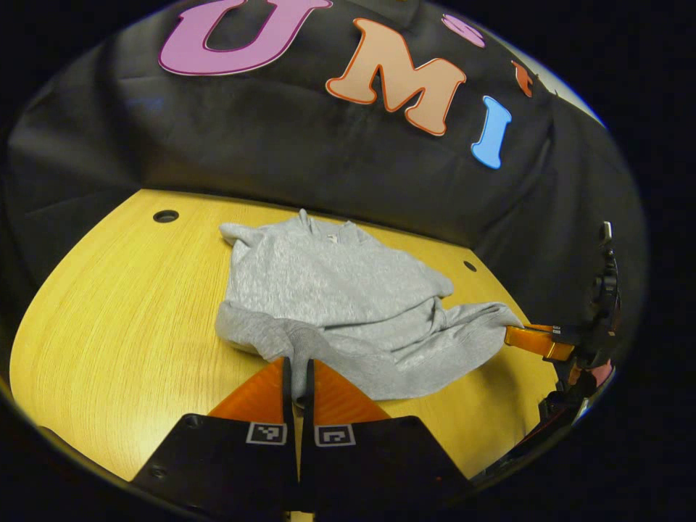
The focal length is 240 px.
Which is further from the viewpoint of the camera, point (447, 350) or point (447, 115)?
point (447, 115)

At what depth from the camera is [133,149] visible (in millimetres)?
278

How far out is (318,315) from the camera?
25.7cm

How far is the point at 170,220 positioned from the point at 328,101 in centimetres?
41.4

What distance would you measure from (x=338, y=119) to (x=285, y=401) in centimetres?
52.0

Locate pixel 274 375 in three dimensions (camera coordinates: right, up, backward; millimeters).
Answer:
(-37, -71, -107)

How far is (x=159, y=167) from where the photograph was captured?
343 mm

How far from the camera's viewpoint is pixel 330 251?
40.2 cm

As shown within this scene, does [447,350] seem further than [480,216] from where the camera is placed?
No

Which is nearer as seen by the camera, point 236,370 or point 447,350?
point 236,370

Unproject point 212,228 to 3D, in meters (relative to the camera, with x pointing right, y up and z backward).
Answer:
(-0.239, 0.068, -0.360)

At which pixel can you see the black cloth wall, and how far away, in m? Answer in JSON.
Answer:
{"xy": [274, 145], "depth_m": 0.404}

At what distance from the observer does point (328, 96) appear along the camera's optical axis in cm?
35.6

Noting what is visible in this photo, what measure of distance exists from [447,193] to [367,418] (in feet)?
2.212

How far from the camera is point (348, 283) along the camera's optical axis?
34.1 centimetres

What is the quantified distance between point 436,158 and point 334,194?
0.304 meters

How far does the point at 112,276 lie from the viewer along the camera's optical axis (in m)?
0.186

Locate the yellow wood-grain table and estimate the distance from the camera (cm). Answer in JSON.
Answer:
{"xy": [129, 326], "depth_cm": 15.8}

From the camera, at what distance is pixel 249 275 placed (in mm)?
261
